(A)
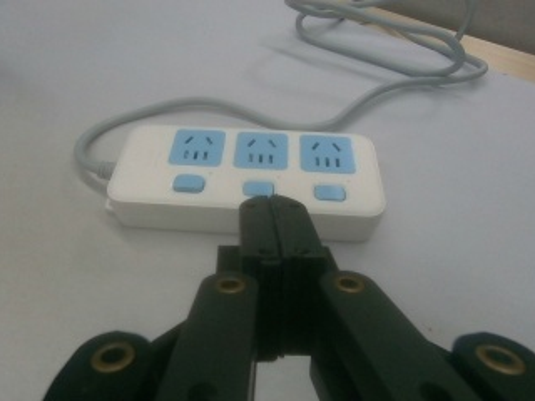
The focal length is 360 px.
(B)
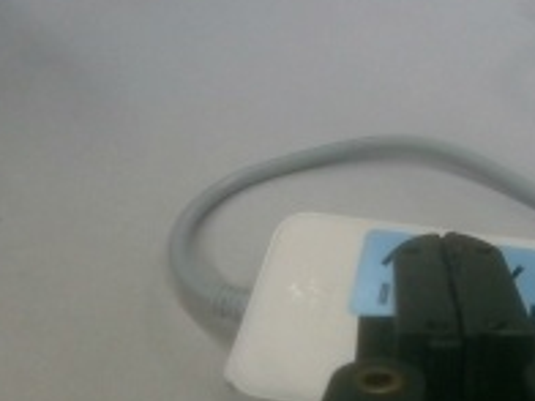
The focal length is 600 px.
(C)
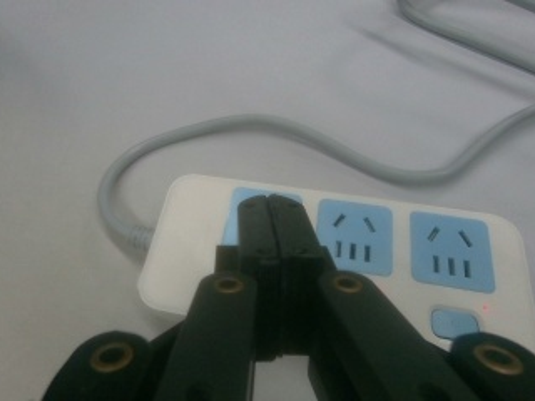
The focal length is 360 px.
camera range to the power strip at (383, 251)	167 mm.
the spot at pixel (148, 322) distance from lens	178 mm.
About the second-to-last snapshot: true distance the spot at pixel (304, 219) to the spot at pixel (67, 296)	104 mm.
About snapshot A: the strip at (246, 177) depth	223 mm.
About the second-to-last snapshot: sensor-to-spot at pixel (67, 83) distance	340 mm.
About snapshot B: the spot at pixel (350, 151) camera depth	268 mm.
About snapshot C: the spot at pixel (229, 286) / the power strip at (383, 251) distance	110 mm.
